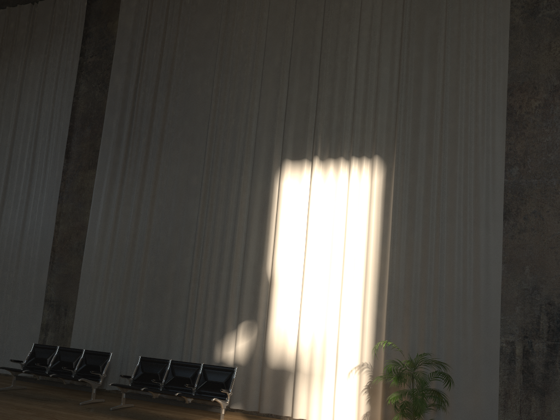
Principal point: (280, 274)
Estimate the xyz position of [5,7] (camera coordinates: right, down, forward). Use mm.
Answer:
(-6845, -6666, 11996)

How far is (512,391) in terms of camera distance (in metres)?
6.86

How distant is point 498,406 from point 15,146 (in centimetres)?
1107

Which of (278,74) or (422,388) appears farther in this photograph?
(278,74)

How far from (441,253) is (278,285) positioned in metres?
2.67

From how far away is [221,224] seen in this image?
28.8 feet

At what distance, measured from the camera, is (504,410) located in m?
6.86

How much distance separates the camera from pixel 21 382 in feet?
31.2

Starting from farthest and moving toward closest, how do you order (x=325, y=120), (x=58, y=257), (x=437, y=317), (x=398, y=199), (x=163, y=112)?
(x=58, y=257), (x=163, y=112), (x=325, y=120), (x=398, y=199), (x=437, y=317)

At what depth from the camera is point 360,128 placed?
26.5ft

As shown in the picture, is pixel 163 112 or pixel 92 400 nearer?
pixel 92 400

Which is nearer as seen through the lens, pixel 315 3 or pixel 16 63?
pixel 315 3

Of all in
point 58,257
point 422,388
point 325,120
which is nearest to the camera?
point 422,388

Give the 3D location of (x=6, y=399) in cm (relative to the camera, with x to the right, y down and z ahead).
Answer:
(-432, 197, 759)

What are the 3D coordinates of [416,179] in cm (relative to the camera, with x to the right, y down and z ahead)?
(217, -152, 761)

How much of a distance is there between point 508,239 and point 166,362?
18.6 feet

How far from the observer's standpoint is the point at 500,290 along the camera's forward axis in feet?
22.9

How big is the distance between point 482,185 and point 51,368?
7827 millimetres

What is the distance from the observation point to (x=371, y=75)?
8.13m

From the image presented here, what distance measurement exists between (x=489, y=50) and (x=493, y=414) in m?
5.54

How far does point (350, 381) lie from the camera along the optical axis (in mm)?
7510

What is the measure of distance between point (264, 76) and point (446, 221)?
4.27m

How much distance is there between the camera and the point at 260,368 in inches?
320
